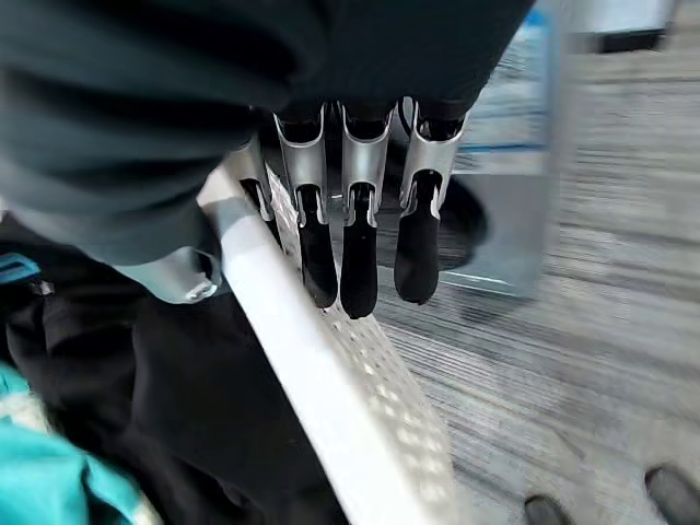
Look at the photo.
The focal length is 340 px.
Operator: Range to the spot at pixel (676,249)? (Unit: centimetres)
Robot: I'd estimate 57 centimetres.
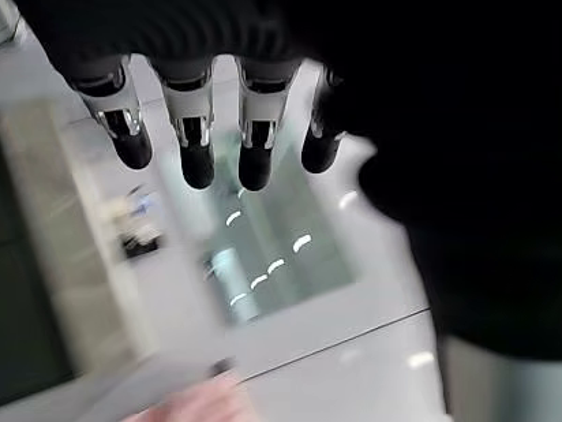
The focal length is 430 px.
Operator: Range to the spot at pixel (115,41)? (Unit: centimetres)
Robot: I'd estimate 8 centimetres.
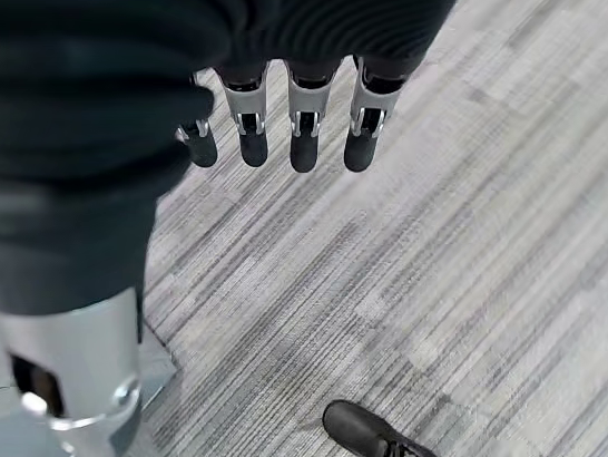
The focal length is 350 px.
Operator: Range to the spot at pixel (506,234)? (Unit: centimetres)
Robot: I'd estimate 60 centimetres.
